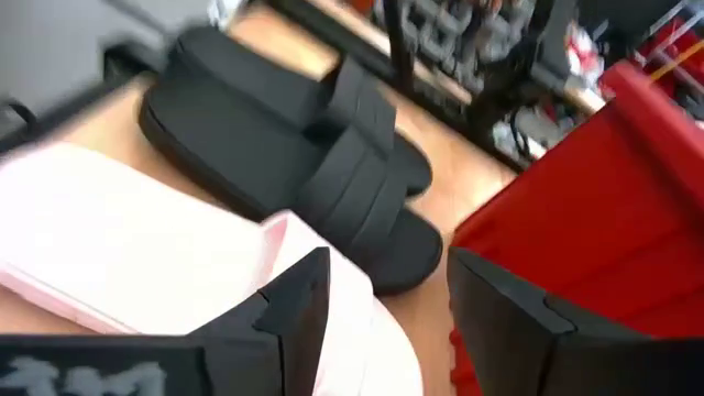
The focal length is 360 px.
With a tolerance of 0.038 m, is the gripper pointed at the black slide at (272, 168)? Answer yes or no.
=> No.
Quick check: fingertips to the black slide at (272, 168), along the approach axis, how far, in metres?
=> 0.152 m.
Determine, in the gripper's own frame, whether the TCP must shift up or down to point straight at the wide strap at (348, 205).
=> Down.
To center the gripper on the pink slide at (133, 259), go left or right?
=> Left.
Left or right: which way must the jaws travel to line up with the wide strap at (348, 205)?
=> Left.
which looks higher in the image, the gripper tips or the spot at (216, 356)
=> The gripper tips.
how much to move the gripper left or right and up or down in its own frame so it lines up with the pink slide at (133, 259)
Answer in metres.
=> Left: 0.119 m and down: 0.033 m.
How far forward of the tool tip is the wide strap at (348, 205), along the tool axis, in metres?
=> 0.128 m.
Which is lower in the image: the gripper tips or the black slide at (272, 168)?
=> The gripper tips.
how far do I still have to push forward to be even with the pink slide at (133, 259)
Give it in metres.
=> 0.057 m.
